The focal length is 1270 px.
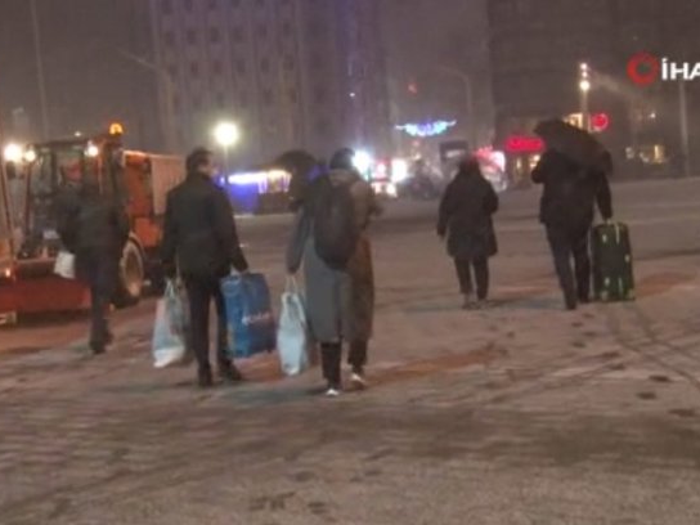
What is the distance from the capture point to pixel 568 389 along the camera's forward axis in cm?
847

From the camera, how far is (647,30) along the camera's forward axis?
76858 millimetres

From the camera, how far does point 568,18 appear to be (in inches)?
3058

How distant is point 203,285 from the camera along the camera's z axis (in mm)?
9167

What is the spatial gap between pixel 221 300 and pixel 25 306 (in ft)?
24.6

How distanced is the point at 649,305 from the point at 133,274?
8174 mm

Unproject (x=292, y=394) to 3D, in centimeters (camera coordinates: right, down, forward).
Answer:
(-40, 92, 886)

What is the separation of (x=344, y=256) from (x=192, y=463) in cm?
196

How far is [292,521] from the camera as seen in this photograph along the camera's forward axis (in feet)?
18.9

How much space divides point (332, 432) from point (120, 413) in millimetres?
1803

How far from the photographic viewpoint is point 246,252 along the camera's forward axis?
26.9 m

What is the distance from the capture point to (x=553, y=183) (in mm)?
12378

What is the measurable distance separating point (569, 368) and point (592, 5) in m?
71.0

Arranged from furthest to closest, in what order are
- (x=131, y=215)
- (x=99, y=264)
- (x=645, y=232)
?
(x=645, y=232)
(x=131, y=215)
(x=99, y=264)

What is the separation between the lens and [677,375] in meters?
8.69

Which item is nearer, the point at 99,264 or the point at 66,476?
the point at 66,476

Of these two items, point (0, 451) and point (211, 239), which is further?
point (211, 239)

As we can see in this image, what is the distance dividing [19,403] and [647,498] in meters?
5.20

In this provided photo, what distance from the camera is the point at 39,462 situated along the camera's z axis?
23.9ft

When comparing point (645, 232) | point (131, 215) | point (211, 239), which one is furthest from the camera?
point (645, 232)

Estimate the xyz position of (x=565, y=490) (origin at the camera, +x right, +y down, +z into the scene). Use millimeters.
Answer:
(1014, 1074, 6002)

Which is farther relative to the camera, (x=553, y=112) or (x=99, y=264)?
(x=553, y=112)

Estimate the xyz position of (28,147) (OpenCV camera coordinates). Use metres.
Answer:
(-4.84, -1.74, 19.13)
